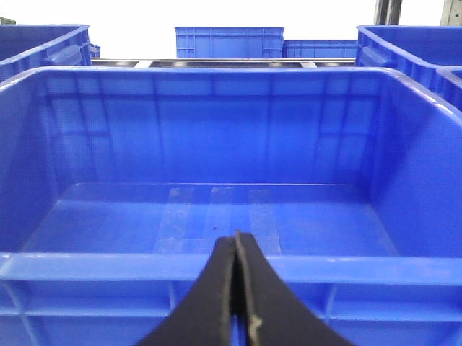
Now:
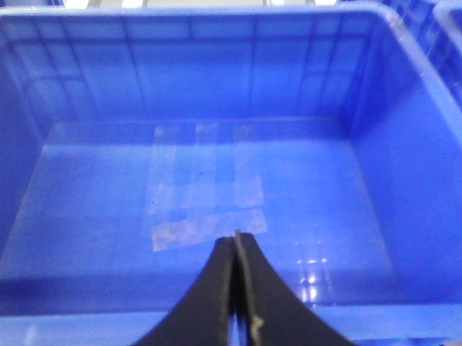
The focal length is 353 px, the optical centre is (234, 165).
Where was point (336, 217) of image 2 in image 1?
hidden
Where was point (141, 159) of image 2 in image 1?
[153, 214]
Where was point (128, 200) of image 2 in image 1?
[134, 250]
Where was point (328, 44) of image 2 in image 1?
[340, 104]
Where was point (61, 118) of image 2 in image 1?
[80, 177]
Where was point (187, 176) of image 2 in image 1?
[199, 230]
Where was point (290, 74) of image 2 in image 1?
[305, 134]
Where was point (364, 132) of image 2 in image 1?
[386, 187]
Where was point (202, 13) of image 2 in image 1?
[224, 72]
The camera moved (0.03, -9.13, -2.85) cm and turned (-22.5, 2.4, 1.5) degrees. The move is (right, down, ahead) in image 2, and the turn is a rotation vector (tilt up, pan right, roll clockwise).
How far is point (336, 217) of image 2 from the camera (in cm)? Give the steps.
Same point in image 1: hidden, so can't triangulate
Estimated depth ≈ 37.7 cm
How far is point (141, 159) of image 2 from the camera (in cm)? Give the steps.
Same point in image 1: (153, 214)
Lens distortion: small
With the camera's turn undone = (153, 214) rotated by (22.5, -2.4, -1.5) degrees = (135, 75)
Shift in y = 75 − 159 = -84 px
Pixels from centre = 75 − 165 = -90 px
Depth = (focal length × move down − pixels from centre × move ahead) ÷ shift = (353 × (-9.13) − (-90) × (-2.85)) ÷ (-84) = (-3222.89 − 256.5) ÷ (-84) = -3479.39 ÷ (-84) = 41.4 cm
